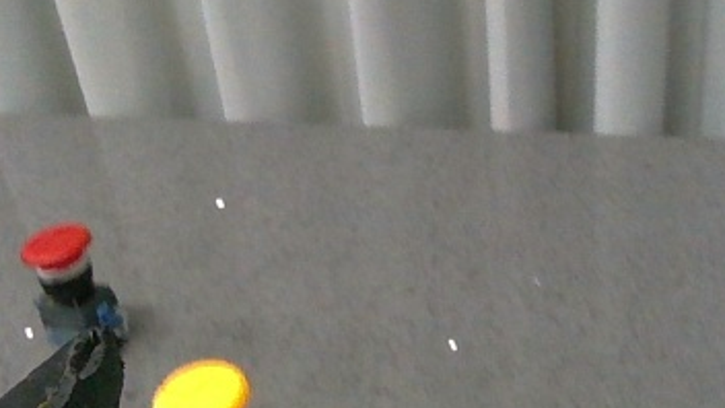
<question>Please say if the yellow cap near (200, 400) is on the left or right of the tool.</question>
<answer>left</answer>
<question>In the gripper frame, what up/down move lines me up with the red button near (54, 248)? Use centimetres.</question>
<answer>down by 18</answer>
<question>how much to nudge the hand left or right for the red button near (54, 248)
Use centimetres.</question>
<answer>left by 17</answer>
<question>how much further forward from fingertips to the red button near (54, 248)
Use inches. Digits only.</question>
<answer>10</answer>
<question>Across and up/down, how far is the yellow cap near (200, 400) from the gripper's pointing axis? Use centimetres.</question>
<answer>left by 7, then down by 15</answer>
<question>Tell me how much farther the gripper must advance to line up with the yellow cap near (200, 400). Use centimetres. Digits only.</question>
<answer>14</answer>
